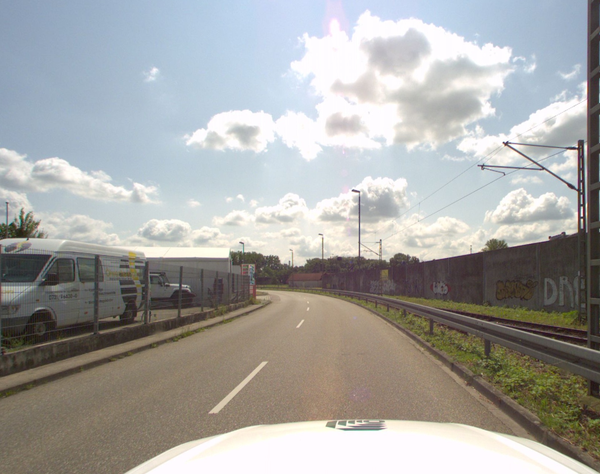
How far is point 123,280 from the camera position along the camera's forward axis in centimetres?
1057

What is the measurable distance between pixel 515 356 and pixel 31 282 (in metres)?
10.1

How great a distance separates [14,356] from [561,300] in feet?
71.1

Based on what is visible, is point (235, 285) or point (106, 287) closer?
point (106, 287)

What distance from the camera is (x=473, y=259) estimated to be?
2697 centimetres

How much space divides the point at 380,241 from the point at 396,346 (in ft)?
135

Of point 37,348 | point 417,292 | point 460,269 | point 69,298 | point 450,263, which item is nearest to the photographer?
point 37,348

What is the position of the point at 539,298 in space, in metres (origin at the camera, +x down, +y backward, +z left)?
(3.48, -19.11, -13.97)

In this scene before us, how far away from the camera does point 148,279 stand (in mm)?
11854

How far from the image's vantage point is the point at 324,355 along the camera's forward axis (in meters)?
7.24

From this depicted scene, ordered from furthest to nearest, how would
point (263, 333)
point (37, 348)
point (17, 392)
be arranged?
point (263, 333)
point (37, 348)
point (17, 392)

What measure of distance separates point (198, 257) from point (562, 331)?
20.2 metres

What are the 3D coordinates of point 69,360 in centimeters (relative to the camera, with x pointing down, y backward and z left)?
(250, -783, 461)

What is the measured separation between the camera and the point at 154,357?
26.3 ft

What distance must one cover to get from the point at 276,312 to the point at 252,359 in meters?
12.8

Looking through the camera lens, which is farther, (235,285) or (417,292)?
(417,292)

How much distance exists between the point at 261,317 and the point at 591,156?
1514cm

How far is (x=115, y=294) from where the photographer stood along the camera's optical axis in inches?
467

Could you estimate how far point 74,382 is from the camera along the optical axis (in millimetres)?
6250

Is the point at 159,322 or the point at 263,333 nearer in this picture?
the point at 263,333

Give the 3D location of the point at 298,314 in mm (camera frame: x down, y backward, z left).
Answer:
(3846, -18014, -28)

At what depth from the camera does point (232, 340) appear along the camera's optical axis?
1011 centimetres

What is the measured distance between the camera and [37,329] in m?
7.95
